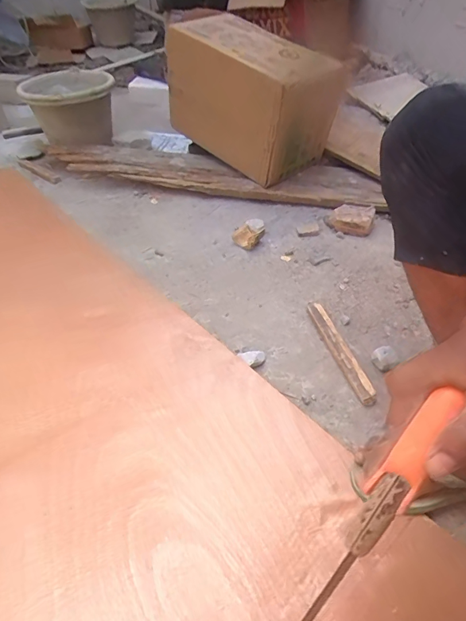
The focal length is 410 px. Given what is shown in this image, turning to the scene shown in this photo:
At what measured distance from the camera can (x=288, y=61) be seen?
0.993m

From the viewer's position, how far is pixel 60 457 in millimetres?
532

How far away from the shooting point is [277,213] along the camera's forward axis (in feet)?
3.764

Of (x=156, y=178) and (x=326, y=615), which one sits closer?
(x=326, y=615)

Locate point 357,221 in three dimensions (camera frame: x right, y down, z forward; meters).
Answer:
(0.309, -0.221, 1.024)

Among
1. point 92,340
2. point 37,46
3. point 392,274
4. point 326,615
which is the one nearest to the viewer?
point 326,615

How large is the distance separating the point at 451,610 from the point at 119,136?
1580mm

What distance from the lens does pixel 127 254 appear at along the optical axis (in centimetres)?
101.9

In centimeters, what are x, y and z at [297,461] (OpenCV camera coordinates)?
(9.1, 21.3, 57.8)

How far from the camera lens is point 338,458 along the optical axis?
0.599 metres

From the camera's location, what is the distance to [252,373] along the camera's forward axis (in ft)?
2.379

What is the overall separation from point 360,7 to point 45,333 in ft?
5.680

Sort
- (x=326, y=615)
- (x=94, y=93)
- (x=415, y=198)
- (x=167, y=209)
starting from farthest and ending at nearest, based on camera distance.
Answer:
(x=94, y=93)
(x=167, y=209)
(x=415, y=198)
(x=326, y=615)

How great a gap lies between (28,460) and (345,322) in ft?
1.959

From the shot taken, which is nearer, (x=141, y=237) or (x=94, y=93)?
(x=141, y=237)

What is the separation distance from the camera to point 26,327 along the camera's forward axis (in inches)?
29.28

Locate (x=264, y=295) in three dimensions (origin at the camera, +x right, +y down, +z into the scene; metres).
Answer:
(0.070, -0.033, 0.898)

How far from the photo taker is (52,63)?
7.600ft

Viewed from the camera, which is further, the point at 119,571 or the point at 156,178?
the point at 156,178

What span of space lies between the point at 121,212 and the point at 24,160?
0.482 metres

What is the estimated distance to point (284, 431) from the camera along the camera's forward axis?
24.69 inches

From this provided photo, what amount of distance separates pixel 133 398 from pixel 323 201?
795mm

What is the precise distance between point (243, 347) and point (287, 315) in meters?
0.125
